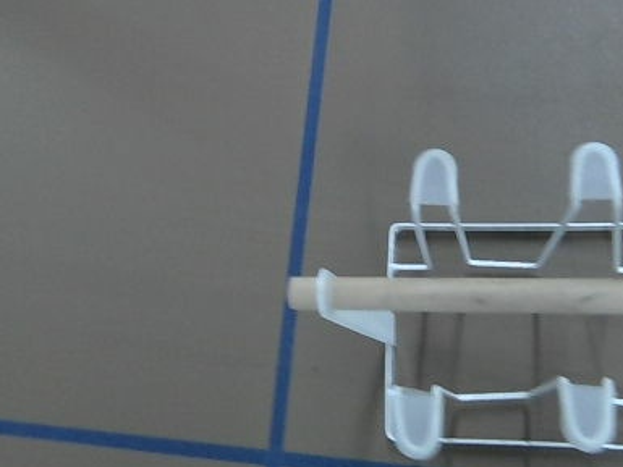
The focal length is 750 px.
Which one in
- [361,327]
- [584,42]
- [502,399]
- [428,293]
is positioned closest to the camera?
[428,293]

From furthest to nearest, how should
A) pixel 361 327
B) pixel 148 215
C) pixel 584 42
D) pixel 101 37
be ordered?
1. pixel 101 37
2. pixel 148 215
3. pixel 584 42
4. pixel 361 327

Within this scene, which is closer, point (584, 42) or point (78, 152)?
point (584, 42)

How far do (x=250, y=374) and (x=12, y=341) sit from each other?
17.9cm

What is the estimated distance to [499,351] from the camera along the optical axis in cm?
44.4

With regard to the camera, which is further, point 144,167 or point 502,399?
point 144,167

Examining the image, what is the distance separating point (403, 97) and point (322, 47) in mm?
71

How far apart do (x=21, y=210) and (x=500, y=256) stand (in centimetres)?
34.8

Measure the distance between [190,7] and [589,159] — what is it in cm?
35.9

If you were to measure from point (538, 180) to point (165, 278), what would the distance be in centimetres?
25.7

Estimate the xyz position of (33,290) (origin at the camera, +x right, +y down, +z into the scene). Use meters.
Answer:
(-0.196, 0.040, 0.551)

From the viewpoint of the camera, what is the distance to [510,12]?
488 millimetres

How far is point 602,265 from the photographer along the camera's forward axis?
1.425ft

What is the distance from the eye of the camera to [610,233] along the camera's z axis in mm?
436

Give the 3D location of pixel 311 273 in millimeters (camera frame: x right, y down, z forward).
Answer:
(0, 26, 493)

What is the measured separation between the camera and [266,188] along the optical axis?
51.5 cm

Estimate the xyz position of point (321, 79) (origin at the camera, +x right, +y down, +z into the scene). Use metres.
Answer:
(0.007, -0.107, 0.519)

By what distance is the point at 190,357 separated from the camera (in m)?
0.506

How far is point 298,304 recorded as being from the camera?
0.308 m

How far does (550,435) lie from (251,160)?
264 millimetres

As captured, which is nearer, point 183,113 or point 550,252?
point 550,252

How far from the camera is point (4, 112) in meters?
0.590

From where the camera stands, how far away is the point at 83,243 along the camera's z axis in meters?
0.547
